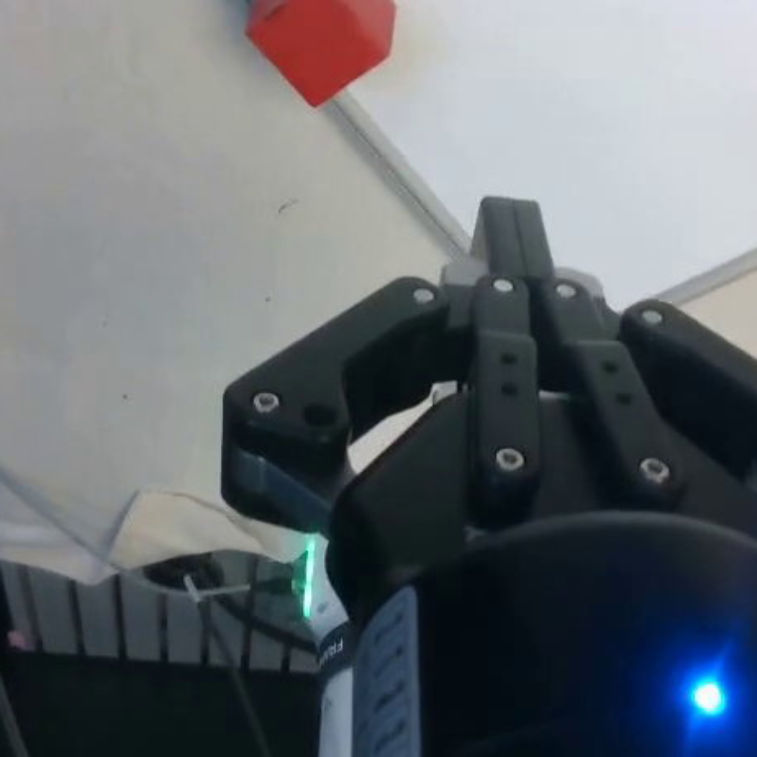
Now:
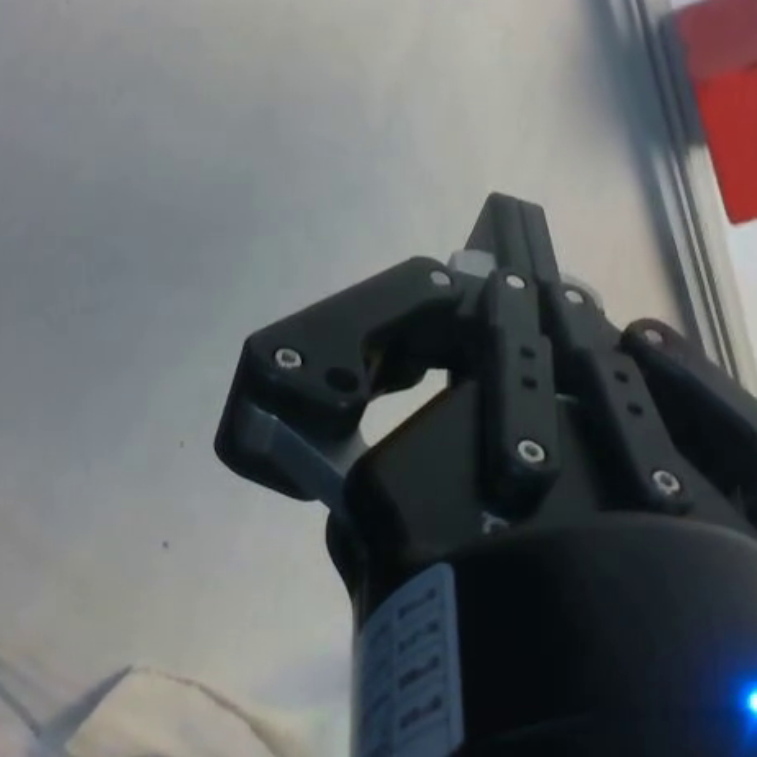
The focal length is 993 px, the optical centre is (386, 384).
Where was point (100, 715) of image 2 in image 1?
[127, 527]
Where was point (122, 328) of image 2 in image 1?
[37, 252]
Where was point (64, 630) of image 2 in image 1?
[85, 471]
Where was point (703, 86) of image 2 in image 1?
[252, 33]
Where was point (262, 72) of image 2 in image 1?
[53, 73]
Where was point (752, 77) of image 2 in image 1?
[272, 23]
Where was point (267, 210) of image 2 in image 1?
[91, 156]
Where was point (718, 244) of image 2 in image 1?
[369, 115]
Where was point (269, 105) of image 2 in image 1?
[64, 91]
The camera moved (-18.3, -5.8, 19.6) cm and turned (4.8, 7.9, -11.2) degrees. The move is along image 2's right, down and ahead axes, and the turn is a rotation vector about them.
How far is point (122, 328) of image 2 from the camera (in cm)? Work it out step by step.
Match in image 1: (37, 252)
Lens distortion: small
Without the rotation = (37, 252) rotated by (-4.8, -7.9, 11.2) degrees = (-94, 248)
Disparity in x = -94 - 122 = -216 px
Pixels from centre = -94 - 386 = -480 px
Depth = (focal length * move right - pixels from centre * move ahead) / disparity = (993 * (-18.3) - (-480) * 19.6) / (-216) = (-18171.9 - (-9408)) / (-216) = -8763.9 / (-216) = 40.6 cm
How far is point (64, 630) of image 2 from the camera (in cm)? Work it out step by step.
Match in image 1: (85, 471)
Lens distortion: small
Without the rotation = (85, 471) rotated by (-4.8, -7.9, 11.2) degrees = (-95, 484)
Disparity in x = -95 - 64 = -159 px
Pixels from centre = -95 - 386 = -481 px
Depth = (focal length * move right - pixels from centre * move ahead) / disparity = (993 * (-18.3) - (-481) * 19.6) / (-159) = (-18171.9 - (-9427.6)) / (-159) = -8744.3 / (-159) = 55.0 cm
